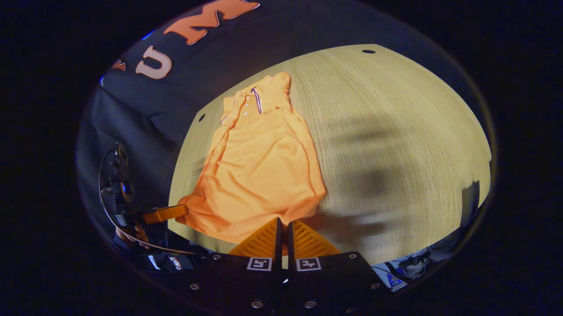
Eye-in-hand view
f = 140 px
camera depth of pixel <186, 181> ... 0.375 meters
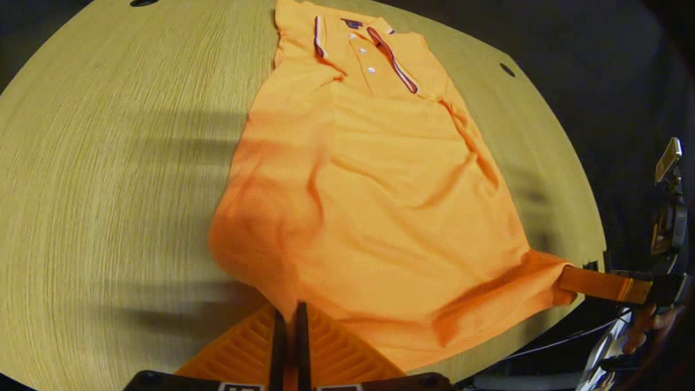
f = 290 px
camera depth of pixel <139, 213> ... 0.173 meters
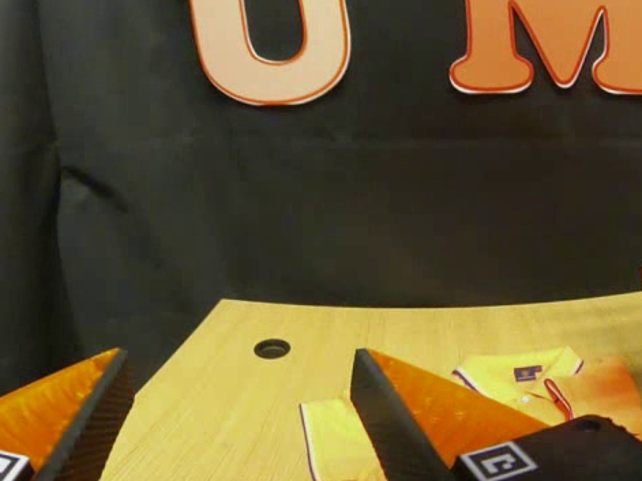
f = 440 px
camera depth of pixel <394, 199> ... 0.649 meters
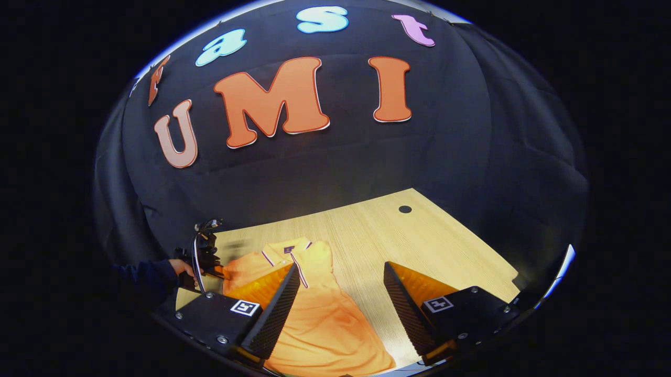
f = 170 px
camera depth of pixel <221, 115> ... 0.382 meters
